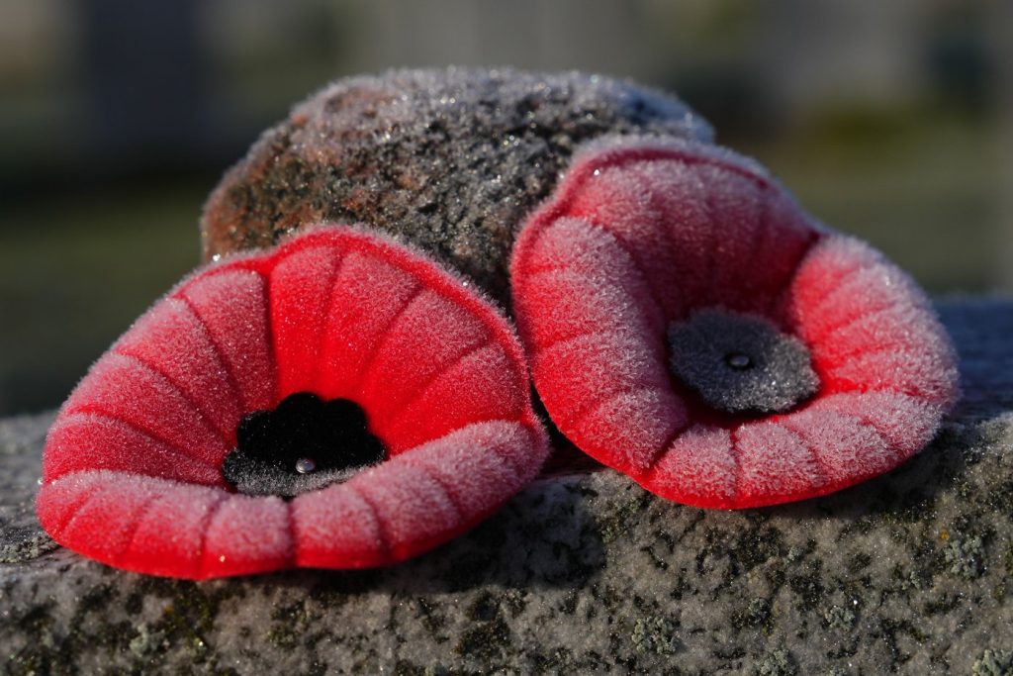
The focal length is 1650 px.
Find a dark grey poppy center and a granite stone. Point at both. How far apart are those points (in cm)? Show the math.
Dark grey poppy center: pixel (301, 447), depth ≈ 13.2 cm
Granite stone: pixel (431, 157), depth ≈ 14.8 cm
Difference in the image plane ≈ 2.7 cm
Depth difference = 14.8 - 13.2 = 1.6 cm
Distance = √(difference in the image plane² + depth difference²) = √(2.7² + 1.6²) = 3.1 cm
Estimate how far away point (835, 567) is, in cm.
13.3
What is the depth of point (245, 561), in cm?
11.8
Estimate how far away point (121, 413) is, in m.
0.130
